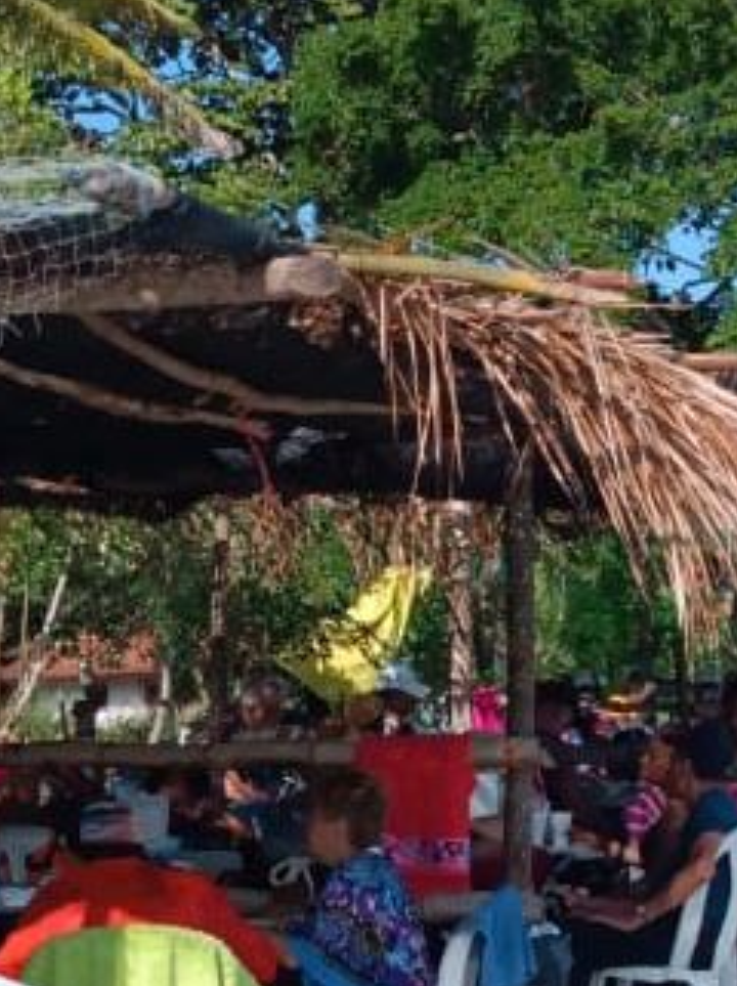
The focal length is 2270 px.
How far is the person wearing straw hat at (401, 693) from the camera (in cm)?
1080.1
